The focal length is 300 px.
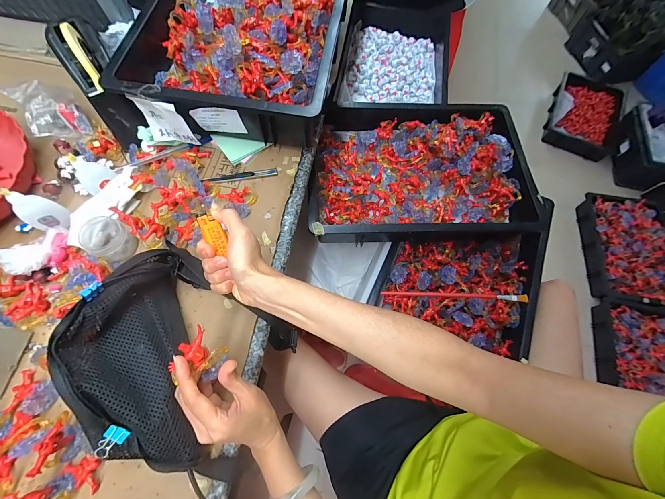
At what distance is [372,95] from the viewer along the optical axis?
0.896 metres

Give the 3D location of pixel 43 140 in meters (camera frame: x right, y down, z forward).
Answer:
(-0.480, -0.182, 0.492)

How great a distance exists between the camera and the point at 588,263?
123.7cm

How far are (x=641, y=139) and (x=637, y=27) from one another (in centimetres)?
89.5

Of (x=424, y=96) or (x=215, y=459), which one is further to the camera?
(x=424, y=96)

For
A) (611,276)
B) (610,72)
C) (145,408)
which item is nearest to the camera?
(145,408)

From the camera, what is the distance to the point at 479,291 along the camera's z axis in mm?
607

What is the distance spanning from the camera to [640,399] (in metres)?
0.197

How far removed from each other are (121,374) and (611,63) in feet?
9.219

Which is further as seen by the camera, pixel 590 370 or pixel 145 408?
pixel 590 370

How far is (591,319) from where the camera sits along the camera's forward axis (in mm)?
1148

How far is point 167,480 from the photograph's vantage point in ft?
1.113

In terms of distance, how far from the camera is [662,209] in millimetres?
1268

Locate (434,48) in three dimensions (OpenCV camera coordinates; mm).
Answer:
(348, -685, 1011)

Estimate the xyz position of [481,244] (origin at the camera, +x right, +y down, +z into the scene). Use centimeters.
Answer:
(30.7, -1.0, 61.2)

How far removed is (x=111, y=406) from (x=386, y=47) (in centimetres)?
111.8

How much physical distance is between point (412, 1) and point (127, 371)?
1.372 meters

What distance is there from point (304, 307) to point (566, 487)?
256 mm

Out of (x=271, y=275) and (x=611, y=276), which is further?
(x=611, y=276)

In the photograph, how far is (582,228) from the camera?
1313 mm

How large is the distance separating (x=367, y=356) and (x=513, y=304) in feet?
1.458

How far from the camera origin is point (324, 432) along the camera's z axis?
0.533 m

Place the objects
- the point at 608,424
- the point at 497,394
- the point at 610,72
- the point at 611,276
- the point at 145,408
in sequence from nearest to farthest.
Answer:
the point at 608,424 → the point at 497,394 → the point at 145,408 → the point at 611,276 → the point at 610,72
